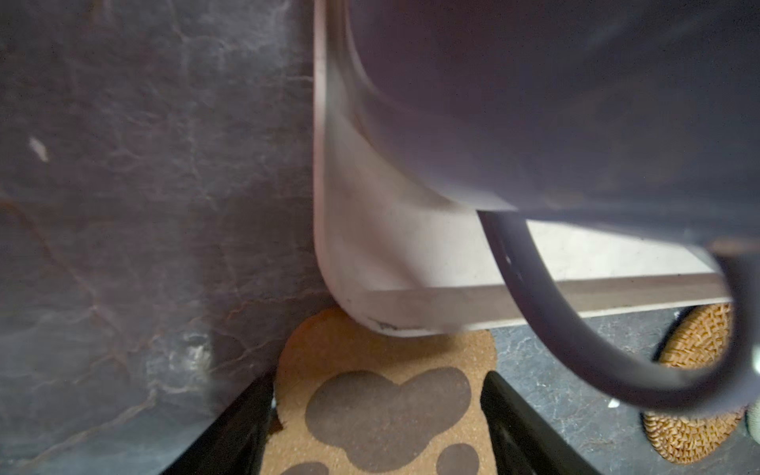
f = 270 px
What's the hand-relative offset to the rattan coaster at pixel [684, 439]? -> Right: 0.196 m, down: 0.096 m, forward: 0.033 m.
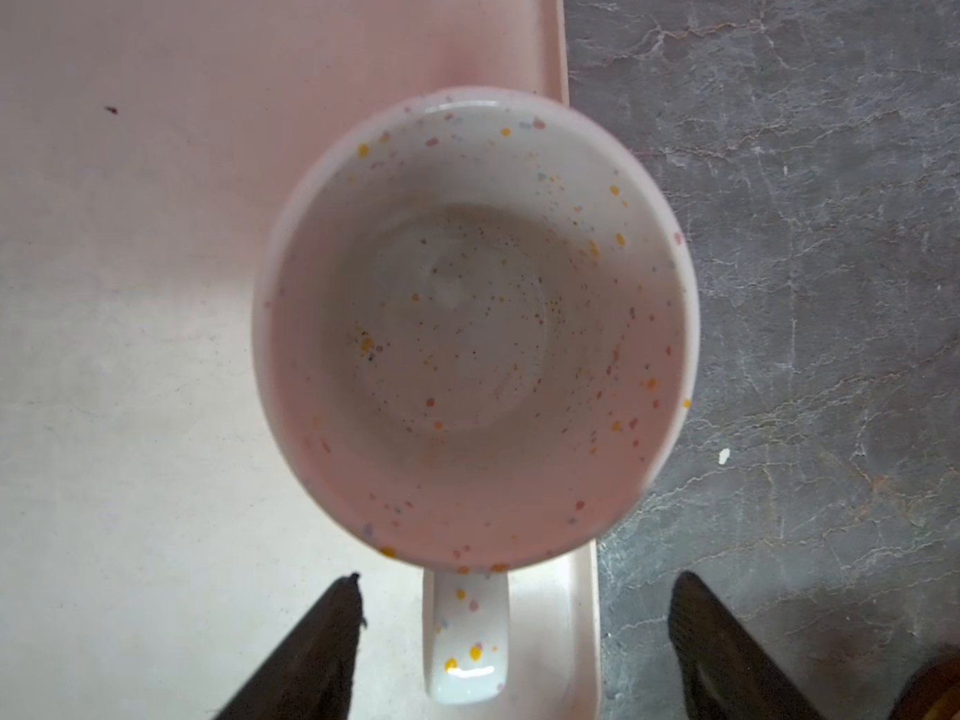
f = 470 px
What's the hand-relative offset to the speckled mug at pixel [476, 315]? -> Left: 0.013 m, up: 0.012 m, forward: 0.104 m.
